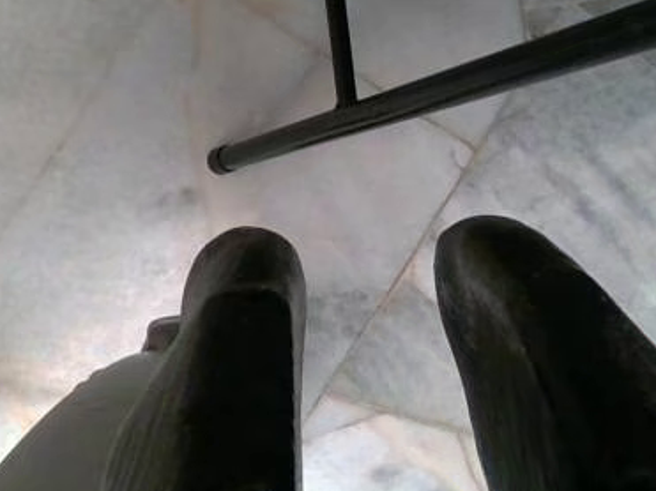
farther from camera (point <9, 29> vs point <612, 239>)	Point <612, 239>
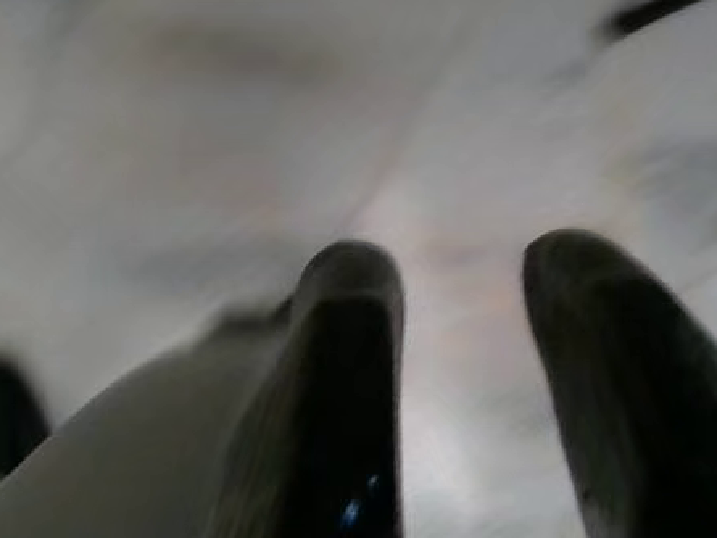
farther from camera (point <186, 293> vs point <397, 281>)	Point <186, 293>
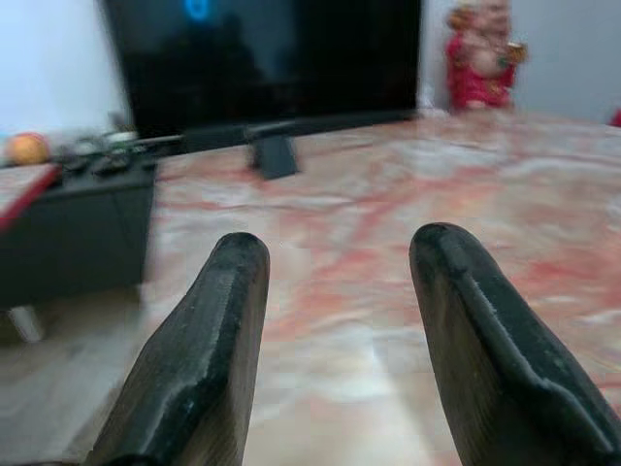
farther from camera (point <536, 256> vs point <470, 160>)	Point <470, 160>
